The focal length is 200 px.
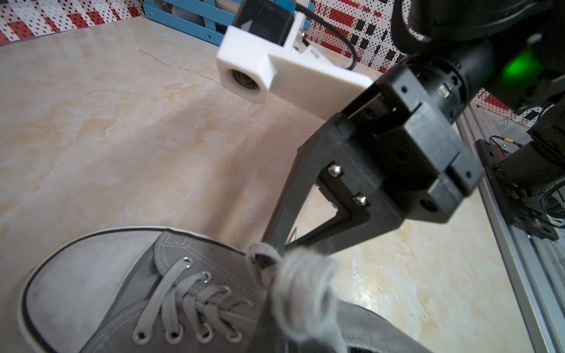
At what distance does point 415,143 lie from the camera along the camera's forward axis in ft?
0.276

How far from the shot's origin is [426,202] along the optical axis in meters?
0.093

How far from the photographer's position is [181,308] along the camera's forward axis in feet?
0.356

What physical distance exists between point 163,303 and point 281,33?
15.2 centimetres

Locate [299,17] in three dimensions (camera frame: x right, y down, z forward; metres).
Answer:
(0.008, -0.083, 0.113)

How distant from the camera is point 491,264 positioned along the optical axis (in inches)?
9.48

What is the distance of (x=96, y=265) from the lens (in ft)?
0.383

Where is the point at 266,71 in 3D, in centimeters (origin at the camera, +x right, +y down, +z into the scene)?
(-1.1, -5.3, 10.9)

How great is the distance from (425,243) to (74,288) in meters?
0.311

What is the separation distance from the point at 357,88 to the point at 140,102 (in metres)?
0.282

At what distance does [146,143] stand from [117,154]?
2.9 centimetres

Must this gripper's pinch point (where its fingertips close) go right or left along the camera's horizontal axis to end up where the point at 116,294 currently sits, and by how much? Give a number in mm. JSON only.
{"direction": "left", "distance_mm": 94}

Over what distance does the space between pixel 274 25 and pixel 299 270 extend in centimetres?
11.7

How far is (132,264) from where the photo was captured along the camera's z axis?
121mm

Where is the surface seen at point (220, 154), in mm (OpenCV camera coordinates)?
(-79, -22, 242)

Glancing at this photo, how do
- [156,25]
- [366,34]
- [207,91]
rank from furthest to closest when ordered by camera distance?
[366,34] > [156,25] > [207,91]

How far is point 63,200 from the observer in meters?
0.172

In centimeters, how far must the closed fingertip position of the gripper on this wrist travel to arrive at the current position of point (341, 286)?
11.4

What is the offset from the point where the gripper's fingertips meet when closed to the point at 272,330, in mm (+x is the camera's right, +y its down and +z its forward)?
(-4, -4, -33)

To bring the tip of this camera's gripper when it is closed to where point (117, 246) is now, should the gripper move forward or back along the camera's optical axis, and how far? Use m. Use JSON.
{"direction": "forward", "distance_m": 0.031}

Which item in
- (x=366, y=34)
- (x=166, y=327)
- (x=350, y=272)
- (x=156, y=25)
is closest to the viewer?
(x=166, y=327)

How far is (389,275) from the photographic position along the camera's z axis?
7.95 inches

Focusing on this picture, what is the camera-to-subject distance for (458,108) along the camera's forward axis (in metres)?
0.108

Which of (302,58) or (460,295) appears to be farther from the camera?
(460,295)

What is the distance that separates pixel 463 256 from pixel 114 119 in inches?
17.53

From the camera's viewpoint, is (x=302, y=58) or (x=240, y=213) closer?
(x=302, y=58)

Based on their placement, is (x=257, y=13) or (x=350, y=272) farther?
(x=350, y=272)
